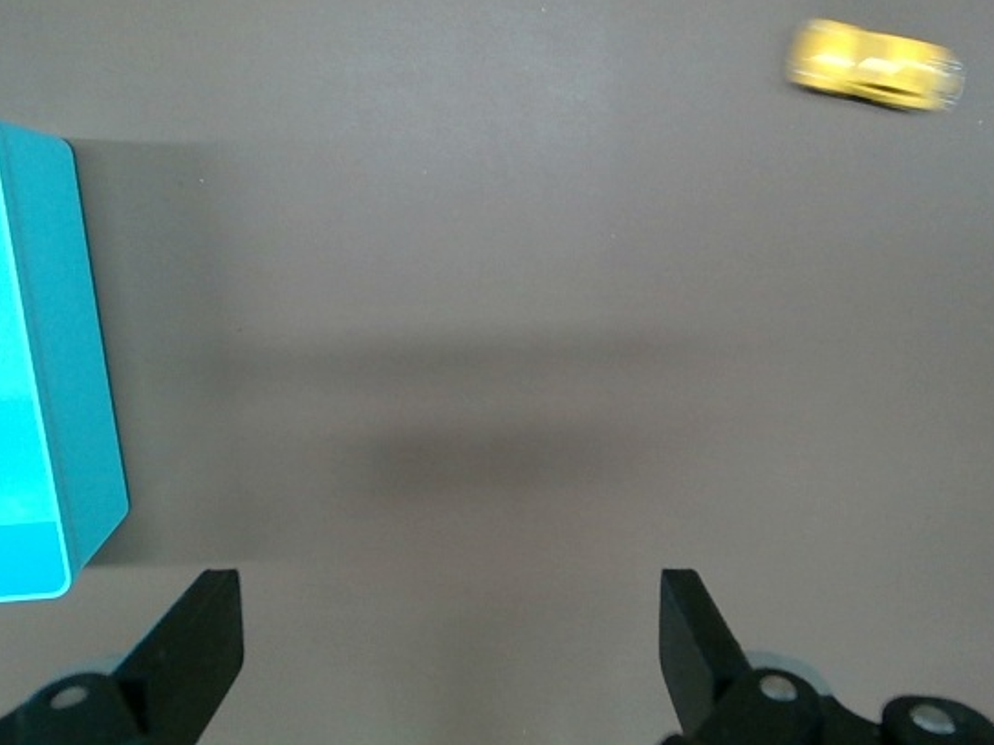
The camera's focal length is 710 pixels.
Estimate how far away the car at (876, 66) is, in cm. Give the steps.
True size ≈ 13.7 cm
Edges: (791, 48), (962, 85)
Apparent size = √((962 − 791)² + (85 − 48)²) = 175 px
Depth = focal length × true size ÷ apparent size = 710 × 13.7 ÷ 175 = 55.6 cm
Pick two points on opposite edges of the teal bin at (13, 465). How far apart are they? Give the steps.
True size ≈ 32.2 cm
Edges: (17, 129), (17, 599)
Apparent size = 599 − 129 = 470 px
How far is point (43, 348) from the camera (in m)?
0.46
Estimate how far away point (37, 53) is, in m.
0.52
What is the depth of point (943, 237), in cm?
55.4
